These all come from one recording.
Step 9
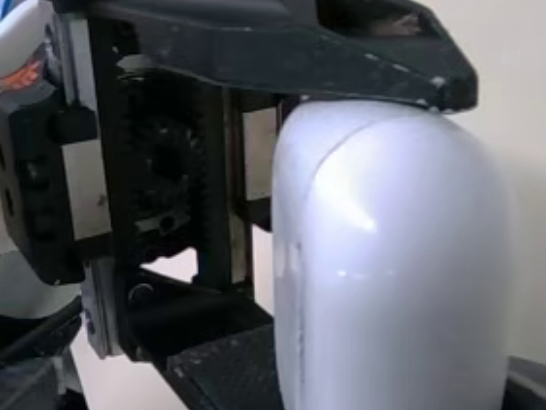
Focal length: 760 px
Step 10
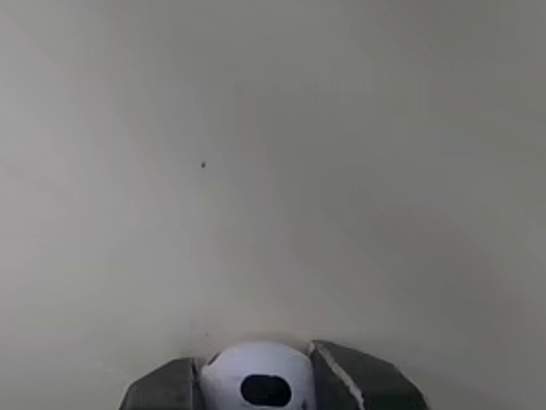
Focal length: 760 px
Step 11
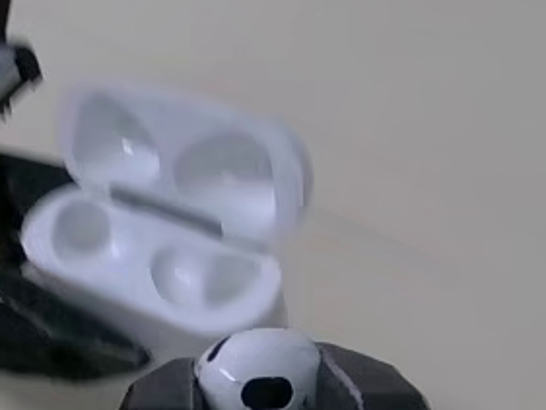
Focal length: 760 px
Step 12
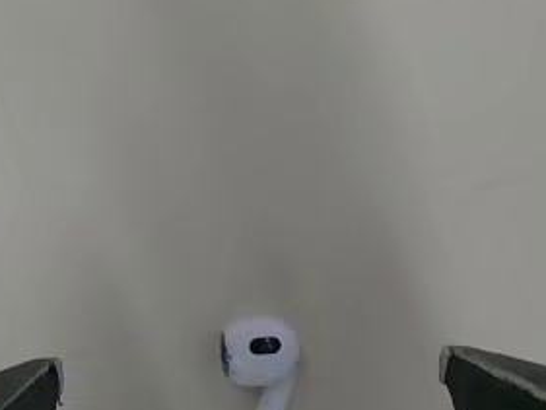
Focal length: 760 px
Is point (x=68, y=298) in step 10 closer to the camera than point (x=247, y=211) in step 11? yes
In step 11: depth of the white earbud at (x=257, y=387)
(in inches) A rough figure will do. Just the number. 4
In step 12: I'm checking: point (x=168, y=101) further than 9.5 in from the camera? no
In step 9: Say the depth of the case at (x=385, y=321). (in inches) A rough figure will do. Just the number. 3
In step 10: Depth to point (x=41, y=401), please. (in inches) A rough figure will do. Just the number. 4
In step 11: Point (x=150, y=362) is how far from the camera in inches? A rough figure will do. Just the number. 5
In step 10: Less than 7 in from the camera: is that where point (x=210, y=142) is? yes
